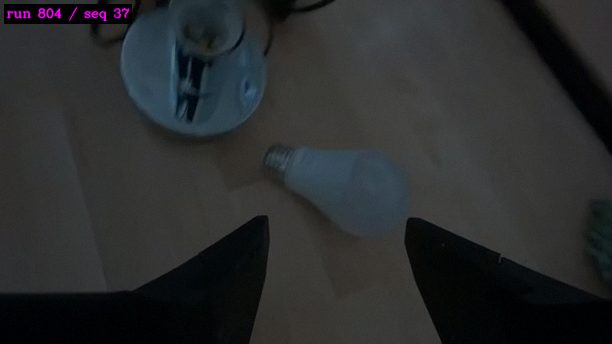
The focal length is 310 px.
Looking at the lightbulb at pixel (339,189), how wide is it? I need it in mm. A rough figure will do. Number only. 49
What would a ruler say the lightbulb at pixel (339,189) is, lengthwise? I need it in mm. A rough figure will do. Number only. 83
